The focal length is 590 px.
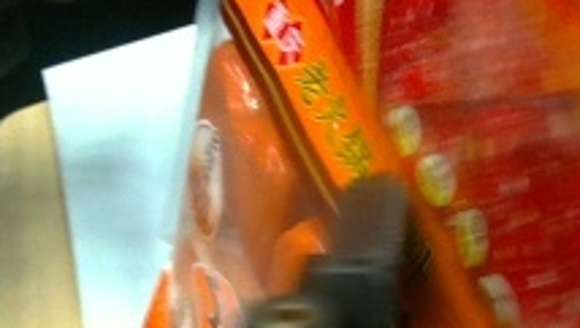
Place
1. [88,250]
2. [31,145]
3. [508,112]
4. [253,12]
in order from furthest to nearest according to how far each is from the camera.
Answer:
[31,145], [88,250], [253,12], [508,112]

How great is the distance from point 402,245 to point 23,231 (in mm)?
363

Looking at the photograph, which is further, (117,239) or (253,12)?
(117,239)

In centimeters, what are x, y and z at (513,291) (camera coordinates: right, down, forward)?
(4.1, 2.3, 10.2)

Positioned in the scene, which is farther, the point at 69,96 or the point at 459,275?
the point at 69,96

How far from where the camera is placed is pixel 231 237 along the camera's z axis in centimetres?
17.7

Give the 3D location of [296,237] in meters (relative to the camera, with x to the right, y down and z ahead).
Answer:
(0.002, 0.018, 0.142)

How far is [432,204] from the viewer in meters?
0.09

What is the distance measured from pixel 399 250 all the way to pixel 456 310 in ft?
0.05

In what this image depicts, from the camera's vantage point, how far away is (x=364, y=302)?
77mm

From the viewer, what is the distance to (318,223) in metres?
0.13

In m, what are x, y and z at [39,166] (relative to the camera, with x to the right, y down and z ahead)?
(-0.175, 0.003, 0.458)

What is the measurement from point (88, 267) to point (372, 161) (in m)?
0.27

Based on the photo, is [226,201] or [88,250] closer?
[226,201]

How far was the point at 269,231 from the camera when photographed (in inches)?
6.28

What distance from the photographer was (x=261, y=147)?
160 millimetres

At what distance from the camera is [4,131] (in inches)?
20.31

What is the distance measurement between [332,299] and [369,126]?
42 millimetres

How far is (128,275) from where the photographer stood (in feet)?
1.07

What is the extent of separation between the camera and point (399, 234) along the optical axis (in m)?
0.09

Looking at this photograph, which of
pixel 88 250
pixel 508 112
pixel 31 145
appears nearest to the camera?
pixel 508 112

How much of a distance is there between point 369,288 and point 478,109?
0.03m

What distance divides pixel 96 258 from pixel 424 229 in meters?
0.28
